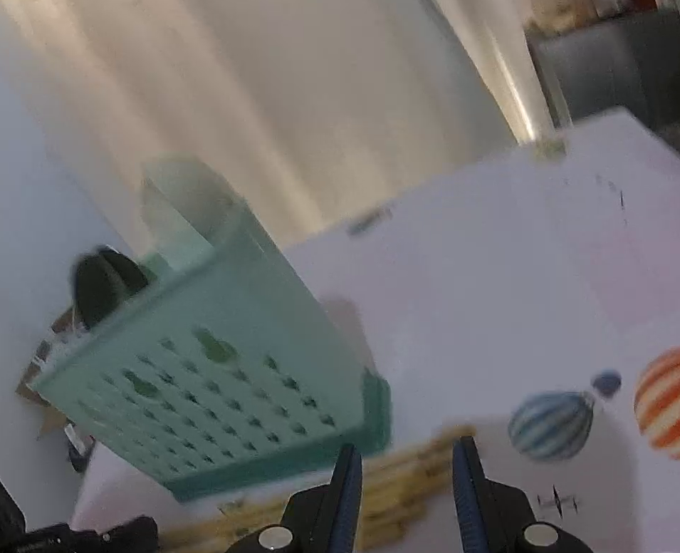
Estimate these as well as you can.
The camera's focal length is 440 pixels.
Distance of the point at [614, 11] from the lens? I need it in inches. 37.8 in
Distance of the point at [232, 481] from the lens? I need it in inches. 10.1 in
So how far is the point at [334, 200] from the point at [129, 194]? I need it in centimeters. 67.9 cm
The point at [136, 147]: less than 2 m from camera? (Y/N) Y
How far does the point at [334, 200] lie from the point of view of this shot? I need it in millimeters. 1363 mm
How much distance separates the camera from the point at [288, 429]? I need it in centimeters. 22.2 cm
